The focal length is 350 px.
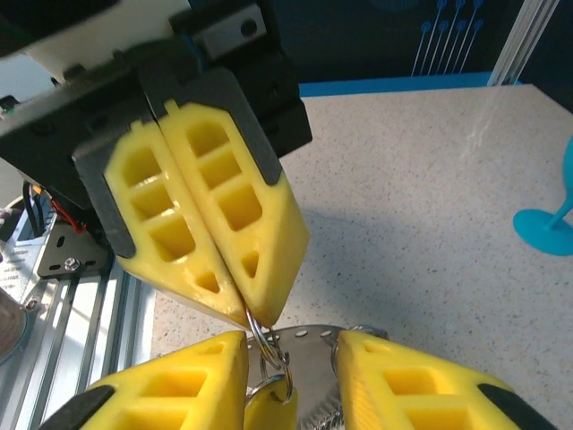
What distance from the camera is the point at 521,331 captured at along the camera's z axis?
13.20 inches

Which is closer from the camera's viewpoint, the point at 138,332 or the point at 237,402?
the point at 237,402

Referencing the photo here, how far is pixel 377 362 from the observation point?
7.2 cm

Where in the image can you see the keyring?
(258, 333)

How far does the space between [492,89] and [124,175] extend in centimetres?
77.3

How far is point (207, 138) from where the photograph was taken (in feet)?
0.342

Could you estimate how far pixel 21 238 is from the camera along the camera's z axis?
0.397 m

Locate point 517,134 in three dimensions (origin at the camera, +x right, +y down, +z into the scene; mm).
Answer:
(378, -138, 572)

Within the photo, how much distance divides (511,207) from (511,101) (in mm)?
310

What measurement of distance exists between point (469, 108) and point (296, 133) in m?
0.592

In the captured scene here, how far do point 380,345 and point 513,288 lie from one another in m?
0.363

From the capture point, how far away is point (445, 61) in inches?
28.43

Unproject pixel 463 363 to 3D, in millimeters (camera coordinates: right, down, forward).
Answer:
(158, 130, 313)

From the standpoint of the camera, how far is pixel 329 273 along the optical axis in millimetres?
376

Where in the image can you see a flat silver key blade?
(309,363)

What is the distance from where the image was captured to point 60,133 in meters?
0.112

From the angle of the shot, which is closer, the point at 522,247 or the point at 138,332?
the point at 138,332

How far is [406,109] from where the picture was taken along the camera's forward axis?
2.028 feet

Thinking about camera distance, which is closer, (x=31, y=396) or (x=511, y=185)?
(x=31, y=396)
